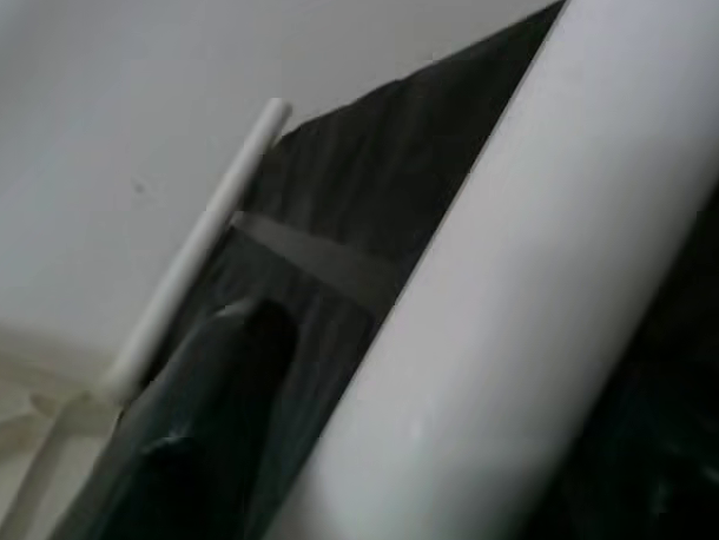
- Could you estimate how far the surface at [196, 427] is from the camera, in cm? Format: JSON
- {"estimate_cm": 6.1}
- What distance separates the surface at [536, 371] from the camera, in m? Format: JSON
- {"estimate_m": 0.066}
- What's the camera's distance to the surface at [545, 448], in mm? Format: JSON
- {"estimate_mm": 69}
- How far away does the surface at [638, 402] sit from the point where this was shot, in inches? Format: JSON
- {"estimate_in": 2.9}
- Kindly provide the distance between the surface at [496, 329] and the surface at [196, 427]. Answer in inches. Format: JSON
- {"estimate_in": 1.7}
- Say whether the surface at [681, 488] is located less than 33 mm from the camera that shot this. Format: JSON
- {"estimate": false}
